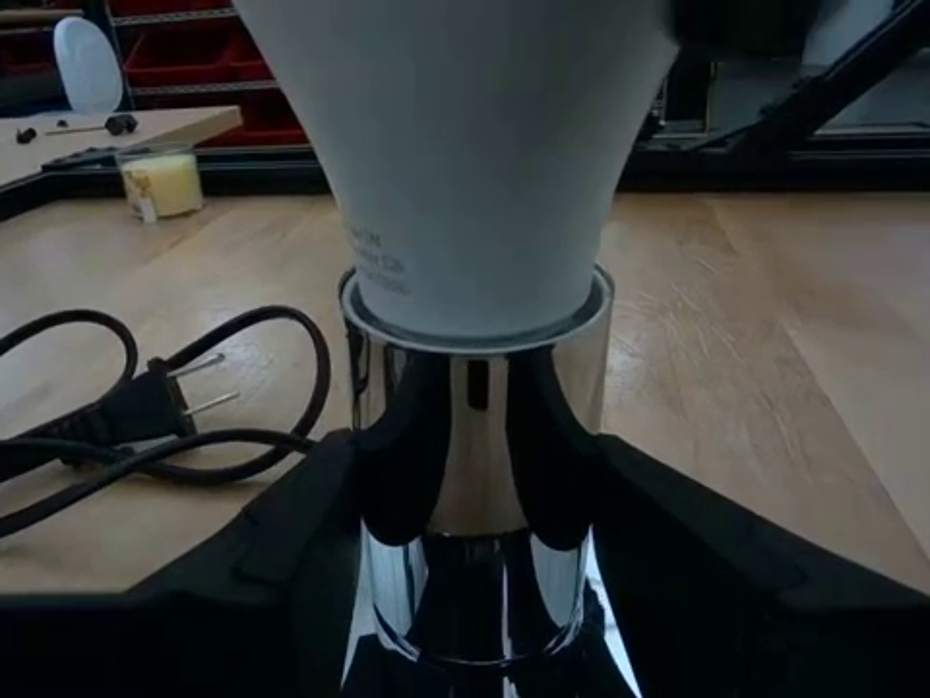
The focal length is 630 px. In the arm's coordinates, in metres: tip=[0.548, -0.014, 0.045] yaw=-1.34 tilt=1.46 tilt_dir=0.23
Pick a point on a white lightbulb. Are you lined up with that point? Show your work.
White lightbulb: pixel (473, 99)
Going straight down, the gripper lands at: (478, 646)
Gap right in the image: about -0.003 m
Gap up in the image: about -0.025 m (as if seen from straight overhead; perspective puts the point's pixel above the landing spot)
Image right, in the arm's axes = (cos(yaw), sin(yaw)) = (cos(-1.34), sin(-1.34)) = (0.229, -0.973)
Image up, in the arm's axes = (-sin(yaw), cos(yaw)) = (0.973, 0.229)
Move = gap right * image right + gap up * image up = -0.003 * (0.229, -0.973) + (-0.025) * (0.973, 0.229) = (-0.025, -0.003) m
New position = tip + move = (0.548, -0.014) + (-0.025, -0.003) = (0.523, -0.017) m
Length of the move = sqrt((-0.025)^2 + (-0.003)^2) = 0.025 m
Lined up (within 0.02 m)? 0.025 >= 0.02, so no
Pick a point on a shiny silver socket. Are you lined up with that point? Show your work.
Shiny silver socket: pixel (477, 590)
Going straight down, the gripper lands at: (478, 646)
Gap right in the image: about -0.001 m
Gap up in the image: about -0.018 m (as if seen from straight overhead; perspective puts the point's pixel above the landing spot)
Image right, in the arm's axes = (cos(yaw), sin(yaw)) = (cos(-1.34), sin(-1.34)) = (0.229, -0.973)
Image up, in the arm's axes = (-sin(yaw), cos(yaw)) = (0.973, 0.229)
Move = gap right * image right + gap up * image up = -0.001 * (0.229, -0.973) + (-0.018) * (0.973, 0.229) = (-0.018, -0.003) m
New position = tip + move = (0.548, -0.014) + (-0.018, -0.003) = (0.530, -0.017) m
Length of the move = sqrt((-0.018)^2 + (-0.003)^2) = 0.018 m
Lined up (within 0.02 m)? 0.018 < 0.02, so yes
